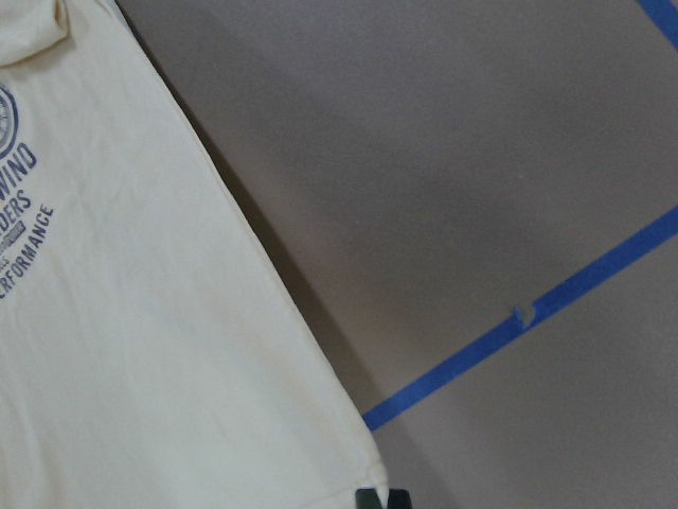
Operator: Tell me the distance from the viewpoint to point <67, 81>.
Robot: 0.287 meters
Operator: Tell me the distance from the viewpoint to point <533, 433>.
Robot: 0.240 meters
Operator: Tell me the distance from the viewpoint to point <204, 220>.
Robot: 0.262 meters
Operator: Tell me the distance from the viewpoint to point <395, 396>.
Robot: 0.256 meters
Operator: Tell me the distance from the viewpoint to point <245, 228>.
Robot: 0.260 meters
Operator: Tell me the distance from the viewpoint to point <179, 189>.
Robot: 0.267 meters
